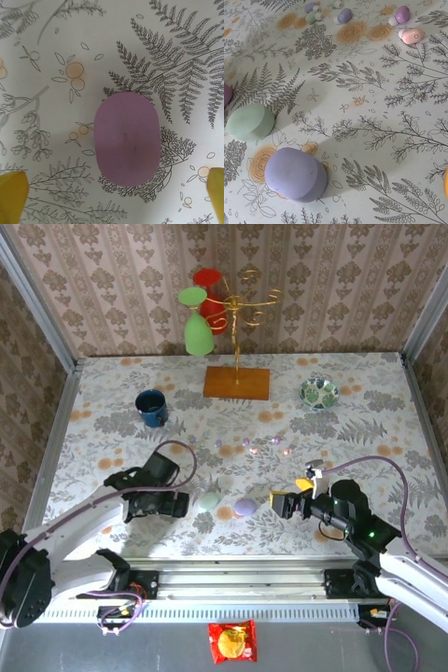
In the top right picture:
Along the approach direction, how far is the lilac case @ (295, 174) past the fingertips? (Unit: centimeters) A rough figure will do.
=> 8
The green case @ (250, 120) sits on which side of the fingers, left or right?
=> left
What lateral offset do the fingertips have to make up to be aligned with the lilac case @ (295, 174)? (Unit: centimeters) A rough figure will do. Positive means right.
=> -2
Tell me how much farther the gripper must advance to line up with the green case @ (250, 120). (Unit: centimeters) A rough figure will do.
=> 16
